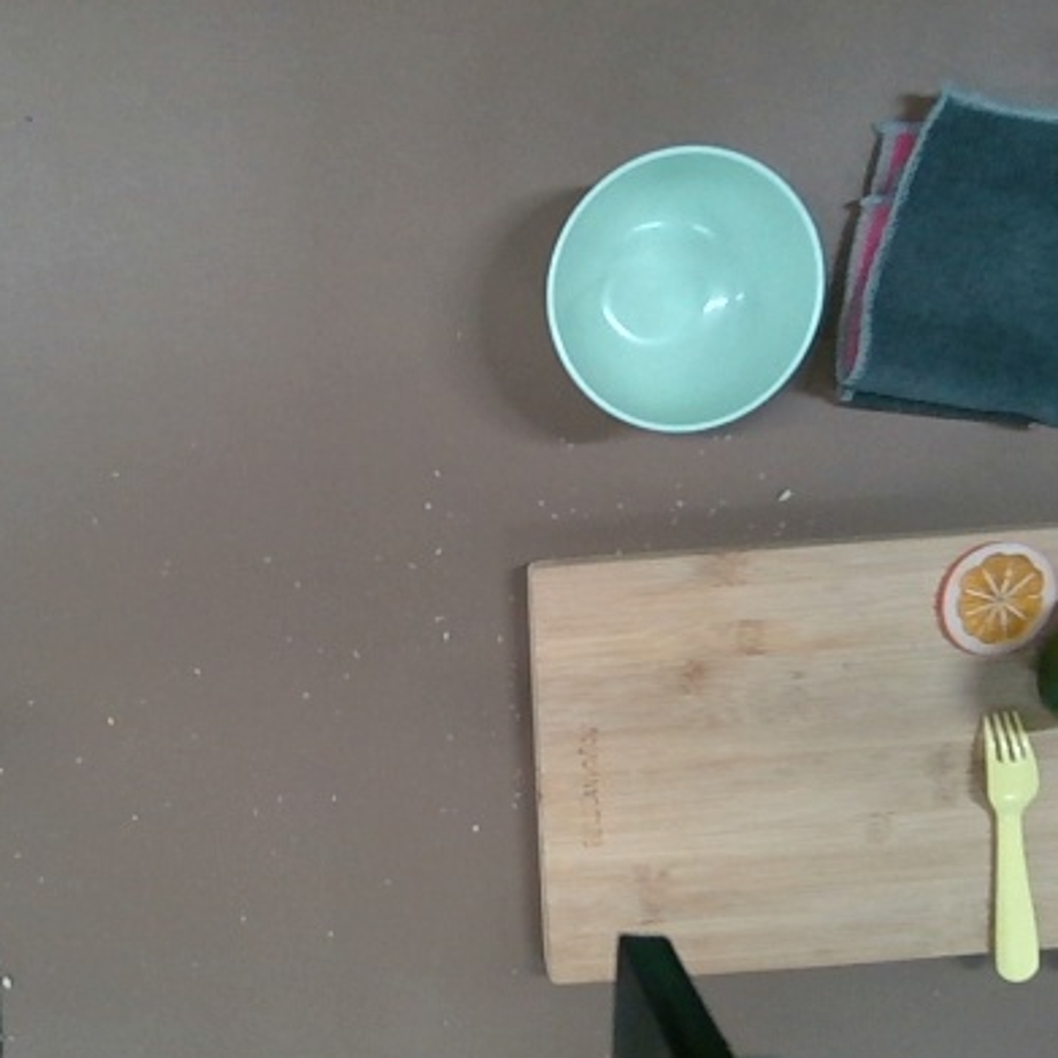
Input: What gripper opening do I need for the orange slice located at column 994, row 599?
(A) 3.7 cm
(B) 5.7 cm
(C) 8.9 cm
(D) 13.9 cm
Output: B
